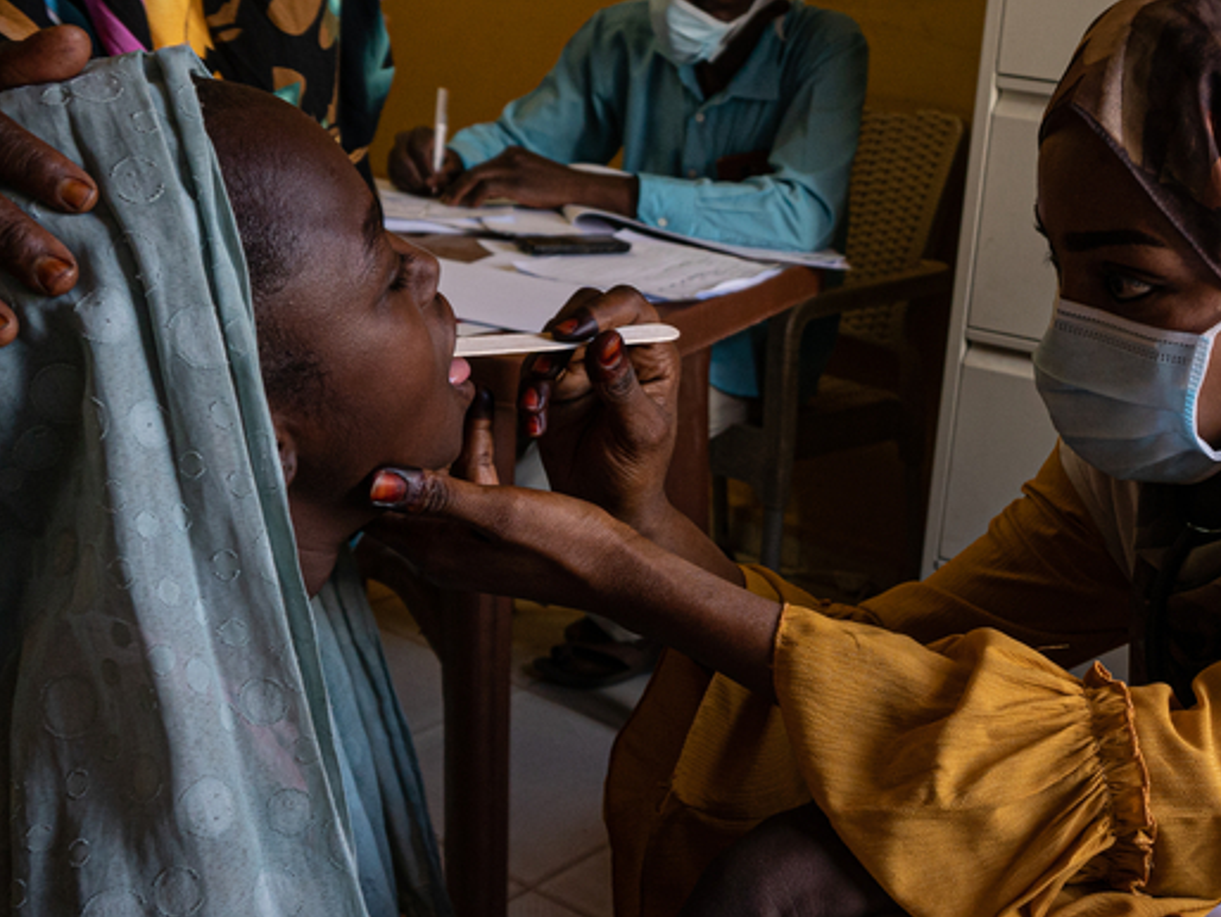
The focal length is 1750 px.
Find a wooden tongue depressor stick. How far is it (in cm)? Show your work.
Pixel: (552, 343)
Edge pixels: (454, 350), (680, 333)
Size in the image = √((680 − 454)² + (350 − 333)²) = 227 px
True size ≈ 13.4 cm
Depth = focal length × true size / size in the image = 1750 × 13.4 / 227 = 103.3 cm
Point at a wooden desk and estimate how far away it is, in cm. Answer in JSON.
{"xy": [490, 616], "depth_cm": 160.2}
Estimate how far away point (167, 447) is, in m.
0.740
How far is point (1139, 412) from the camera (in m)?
1.056
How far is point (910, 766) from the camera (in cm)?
86.6
